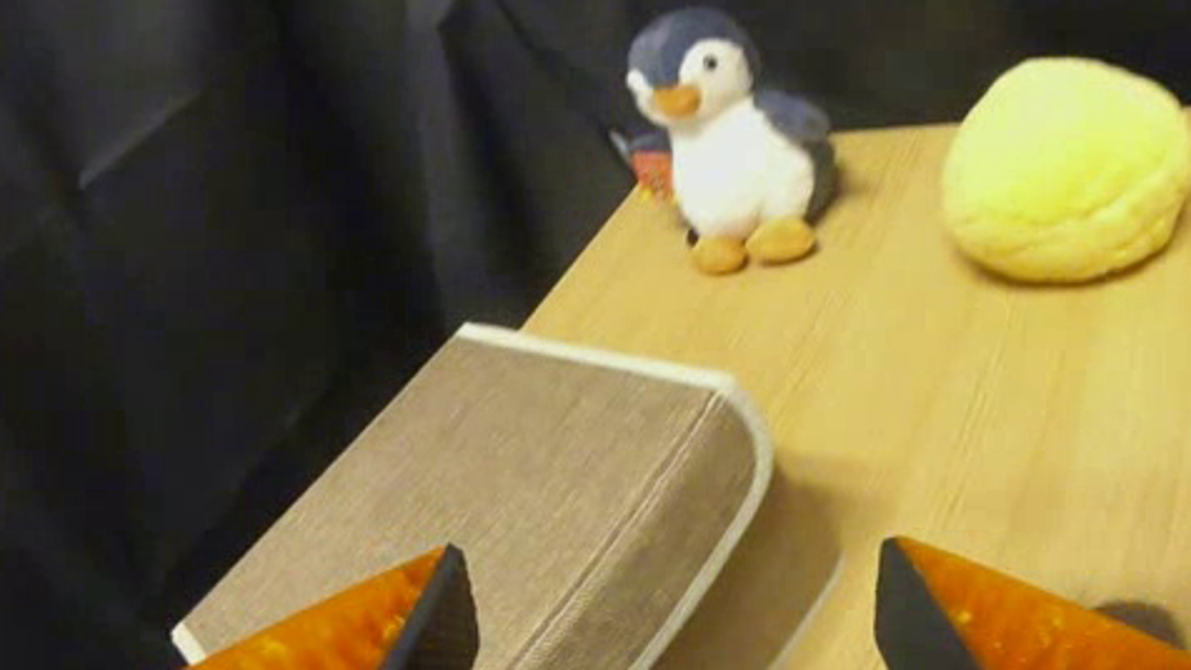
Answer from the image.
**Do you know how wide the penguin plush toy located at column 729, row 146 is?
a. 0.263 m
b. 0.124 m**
b.

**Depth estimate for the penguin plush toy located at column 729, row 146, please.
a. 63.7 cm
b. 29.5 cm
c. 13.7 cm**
a.

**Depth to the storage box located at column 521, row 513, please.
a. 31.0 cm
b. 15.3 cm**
a.

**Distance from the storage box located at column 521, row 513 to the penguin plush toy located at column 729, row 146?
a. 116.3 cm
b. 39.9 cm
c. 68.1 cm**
b.

